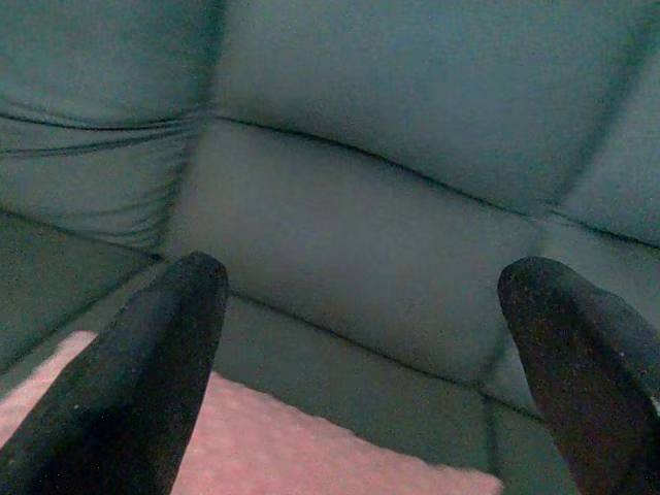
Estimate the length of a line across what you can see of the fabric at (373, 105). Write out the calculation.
Actual size: about 50.6 cm
Opposite edges: (218, 105), (615, 105)
Size in the image = 615 - 218 = 397 px
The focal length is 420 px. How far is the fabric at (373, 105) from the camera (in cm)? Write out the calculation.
Depth = focal length * actual size / size in the image = 420 * 50.6 / 397 = 53.5 cm
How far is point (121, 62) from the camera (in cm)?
56.3
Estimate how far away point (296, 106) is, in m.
0.556
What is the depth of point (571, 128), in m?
0.492
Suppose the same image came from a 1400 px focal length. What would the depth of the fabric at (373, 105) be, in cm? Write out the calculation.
Depth = focal length * actual size / size in the image = 1400 * 50.6 / 397 = 178.4 cm
